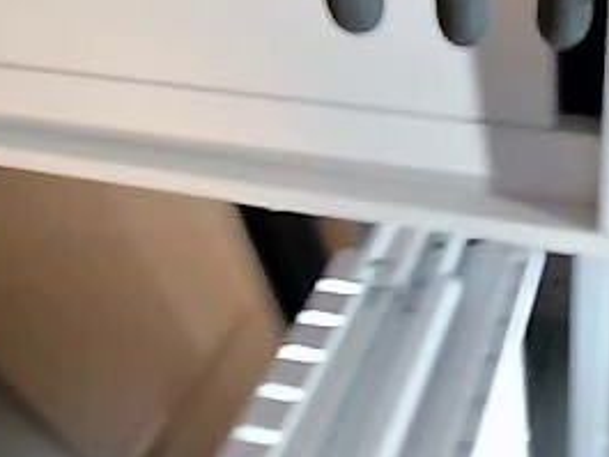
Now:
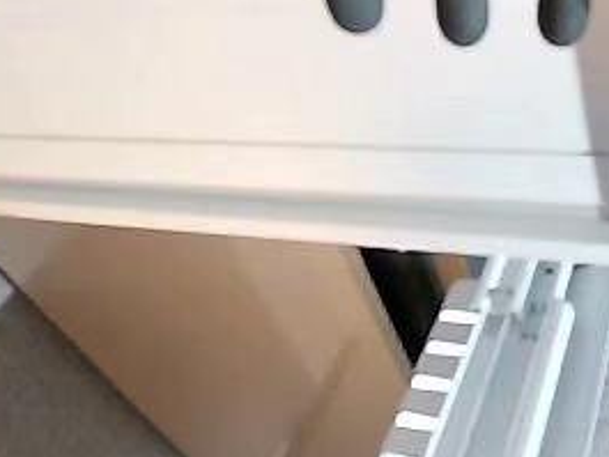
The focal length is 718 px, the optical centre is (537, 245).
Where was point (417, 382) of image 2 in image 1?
[285, 352]
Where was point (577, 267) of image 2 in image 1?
[471, 242]
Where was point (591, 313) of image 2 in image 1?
[476, 290]
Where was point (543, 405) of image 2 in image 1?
[417, 381]
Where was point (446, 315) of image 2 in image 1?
[325, 284]
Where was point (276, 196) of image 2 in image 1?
[144, 141]
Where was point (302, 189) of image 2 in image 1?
[172, 136]
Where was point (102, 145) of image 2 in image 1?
out of view
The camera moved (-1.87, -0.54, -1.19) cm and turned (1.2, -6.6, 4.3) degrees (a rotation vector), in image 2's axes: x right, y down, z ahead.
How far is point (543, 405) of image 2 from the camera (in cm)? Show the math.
Match in image 1: (417, 381)
Lens distortion: small
Without the rotation = (417, 381) rotated by (-1.2, 6.6, -4.3) degrees = (511, 400)
Disparity in x = 511 − 543 = -32 px
Pixels from centre = 511 − 537 = -26 px
Depth = (focal length × move right − pixels from centre × move ahead) / disparity = (718 × (-1.87) − (-26) × (-1.19)) / (-32) = (-1342.66 − 30.94) / (-32) = -1373.6 / (-32) = 42.9 cm
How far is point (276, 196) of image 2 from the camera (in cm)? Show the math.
Match in image 1: (144, 141)
Lens distortion: small
Without the rotation = (144, 141) rotated by (-1.2, 6.6, -4.3) degrees = (241, 187)
Disparity in x = 241 − 276 = -35 px
Pixels from centre = 241 − 537 = -296 px
Depth = (focal length × move right − pixels from centre × move ahead) / disparity = (718 × (-1.87) − (-296) × (-1.19)) / (-35) = (-1342.66 − 352.24) / (-35) = -1694.9 / (-35) = 48.4 cm
